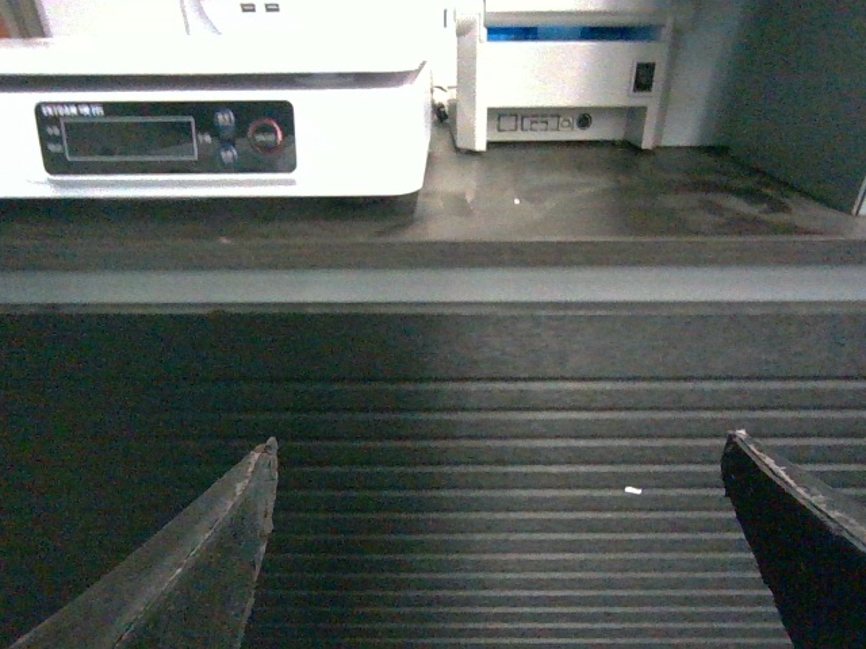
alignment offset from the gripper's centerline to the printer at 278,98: 3.8 inches to the left, 1.4 inches up.
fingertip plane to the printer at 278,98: 8.7 inches.
